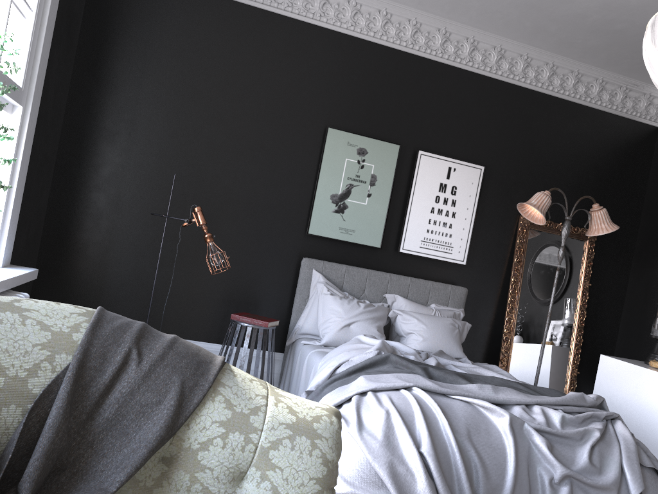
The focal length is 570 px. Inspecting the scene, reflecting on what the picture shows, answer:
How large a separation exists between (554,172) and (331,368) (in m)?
3.79

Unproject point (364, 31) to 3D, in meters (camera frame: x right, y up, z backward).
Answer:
(0.35, 2.22, -5.60)

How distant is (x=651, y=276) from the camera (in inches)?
248

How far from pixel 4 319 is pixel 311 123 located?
458 cm

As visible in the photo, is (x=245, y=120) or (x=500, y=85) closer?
(x=245, y=120)

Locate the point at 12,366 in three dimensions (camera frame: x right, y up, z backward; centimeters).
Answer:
(-65, -22, -118)

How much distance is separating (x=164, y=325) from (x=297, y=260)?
1393 mm

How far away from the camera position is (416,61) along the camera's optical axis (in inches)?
228

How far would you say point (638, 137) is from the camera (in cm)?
651

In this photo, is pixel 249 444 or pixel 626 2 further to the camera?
pixel 626 2

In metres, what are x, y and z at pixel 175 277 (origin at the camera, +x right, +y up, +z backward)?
(-1.44, -0.18, -5.31)

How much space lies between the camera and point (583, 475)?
126 inches

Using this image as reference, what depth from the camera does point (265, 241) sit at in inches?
217

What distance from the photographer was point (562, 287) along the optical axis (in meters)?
6.28

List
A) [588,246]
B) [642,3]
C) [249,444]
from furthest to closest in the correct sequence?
[588,246] > [642,3] > [249,444]

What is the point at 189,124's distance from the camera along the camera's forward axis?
5.27 metres

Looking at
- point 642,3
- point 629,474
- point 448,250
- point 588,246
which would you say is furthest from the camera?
point 588,246

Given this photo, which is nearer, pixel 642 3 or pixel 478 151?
pixel 642 3

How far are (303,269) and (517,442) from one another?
2.77 m

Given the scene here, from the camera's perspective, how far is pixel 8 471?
1157mm

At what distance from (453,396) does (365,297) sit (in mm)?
2280

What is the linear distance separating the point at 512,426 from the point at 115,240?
12.2ft

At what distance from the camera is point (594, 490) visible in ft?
10.4
